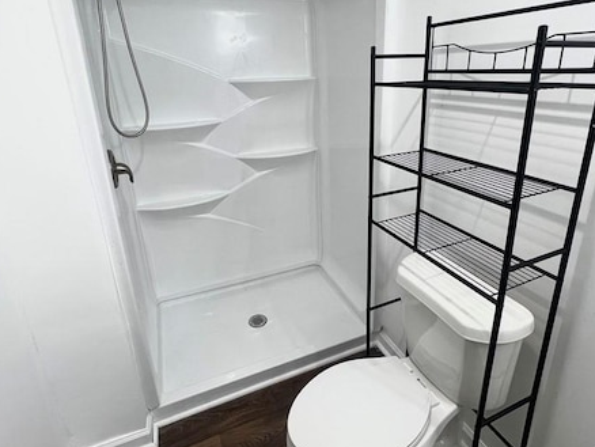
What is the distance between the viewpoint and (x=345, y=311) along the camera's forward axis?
2181 mm

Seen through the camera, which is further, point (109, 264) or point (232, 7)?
point (232, 7)

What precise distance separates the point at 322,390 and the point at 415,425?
0.92 feet

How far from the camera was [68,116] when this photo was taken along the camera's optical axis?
104 centimetres

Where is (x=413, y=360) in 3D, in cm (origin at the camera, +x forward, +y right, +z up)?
(130, 39, -45)

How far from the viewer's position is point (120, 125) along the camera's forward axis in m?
1.87

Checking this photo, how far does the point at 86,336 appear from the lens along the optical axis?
132 centimetres

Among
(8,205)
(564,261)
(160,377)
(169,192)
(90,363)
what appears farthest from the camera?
(169,192)

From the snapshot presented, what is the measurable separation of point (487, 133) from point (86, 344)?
57.1 inches

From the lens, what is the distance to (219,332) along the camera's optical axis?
2.10 metres

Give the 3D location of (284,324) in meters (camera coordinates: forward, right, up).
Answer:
(2.12, -0.07, -0.53)

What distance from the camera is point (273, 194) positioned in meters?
2.37

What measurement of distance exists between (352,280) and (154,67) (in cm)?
158

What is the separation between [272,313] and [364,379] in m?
1.02

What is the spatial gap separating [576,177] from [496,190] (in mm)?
176

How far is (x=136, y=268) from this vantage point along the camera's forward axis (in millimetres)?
1765

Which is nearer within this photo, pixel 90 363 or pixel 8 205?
pixel 8 205

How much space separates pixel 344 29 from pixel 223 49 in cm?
65

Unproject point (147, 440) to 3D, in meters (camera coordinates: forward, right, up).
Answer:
(1.62, -0.59, -0.84)

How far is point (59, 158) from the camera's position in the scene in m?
1.07

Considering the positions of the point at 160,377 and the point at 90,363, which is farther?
the point at 160,377

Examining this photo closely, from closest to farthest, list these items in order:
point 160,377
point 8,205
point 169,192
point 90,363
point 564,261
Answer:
1. point 564,261
2. point 8,205
3. point 90,363
4. point 160,377
5. point 169,192

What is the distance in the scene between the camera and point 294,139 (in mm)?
2298
